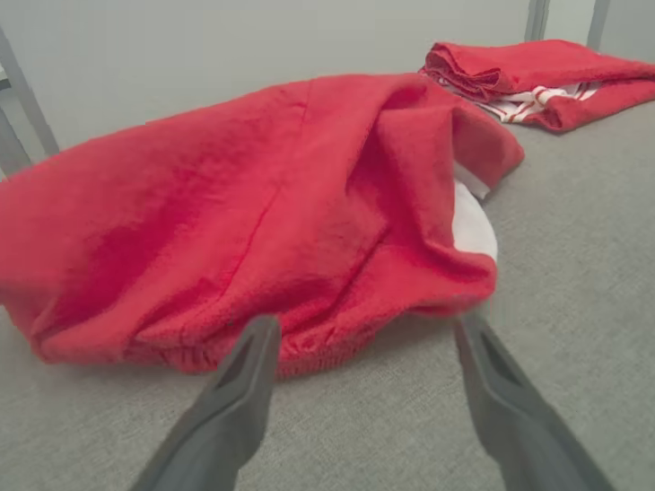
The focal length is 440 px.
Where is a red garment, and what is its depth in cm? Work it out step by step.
Position in the image: (560, 74)
Opposite edges: (424, 62), (646, 101)
Apparent span = √((646 - 424)² + (101 - 62)²) = 225 px
True span ≈ 21.2 cm
Distance = focal length · true span / apparent span = 440 · 21.2 / 225 = 41.5 cm
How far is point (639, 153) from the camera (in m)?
0.316
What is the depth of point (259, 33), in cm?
64.8
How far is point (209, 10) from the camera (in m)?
0.595
